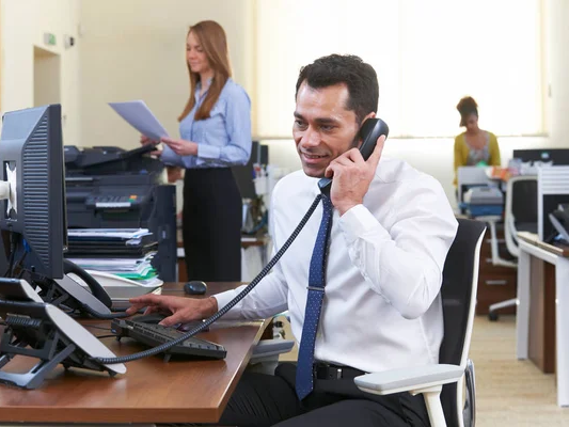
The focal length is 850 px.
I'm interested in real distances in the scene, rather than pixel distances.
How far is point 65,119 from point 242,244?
290 cm

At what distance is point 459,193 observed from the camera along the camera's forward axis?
6.73 metres

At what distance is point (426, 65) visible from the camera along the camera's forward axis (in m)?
8.37

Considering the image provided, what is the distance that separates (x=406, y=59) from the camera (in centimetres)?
837

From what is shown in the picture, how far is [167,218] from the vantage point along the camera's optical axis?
350 cm

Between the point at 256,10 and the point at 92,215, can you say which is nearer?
the point at 92,215

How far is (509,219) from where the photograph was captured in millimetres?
5991

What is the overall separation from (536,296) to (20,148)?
363cm

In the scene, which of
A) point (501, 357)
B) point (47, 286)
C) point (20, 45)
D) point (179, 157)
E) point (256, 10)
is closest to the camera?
point (47, 286)

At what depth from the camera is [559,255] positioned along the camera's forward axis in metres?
3.95

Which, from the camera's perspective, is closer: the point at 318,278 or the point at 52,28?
the point at 318,278

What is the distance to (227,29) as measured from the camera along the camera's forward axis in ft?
27.0

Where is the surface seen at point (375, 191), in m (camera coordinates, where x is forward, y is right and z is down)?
(1.87, 0.20, -0.05)

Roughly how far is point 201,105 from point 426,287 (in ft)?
7.88

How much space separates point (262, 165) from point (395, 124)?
9.17ft

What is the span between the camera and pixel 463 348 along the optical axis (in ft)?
5.79

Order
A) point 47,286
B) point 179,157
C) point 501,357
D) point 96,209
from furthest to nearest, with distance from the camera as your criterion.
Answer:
point 501,357 > point 179,157 > point 96,209 > point 47,286

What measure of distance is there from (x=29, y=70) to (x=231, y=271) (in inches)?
133

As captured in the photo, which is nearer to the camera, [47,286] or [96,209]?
[47,286]

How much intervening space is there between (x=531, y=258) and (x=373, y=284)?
3.31 meters

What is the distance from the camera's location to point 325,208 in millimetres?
1893

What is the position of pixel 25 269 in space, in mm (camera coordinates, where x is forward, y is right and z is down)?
(1610, -493, 106)

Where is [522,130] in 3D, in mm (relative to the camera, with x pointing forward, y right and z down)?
(8356, 2345, -815)
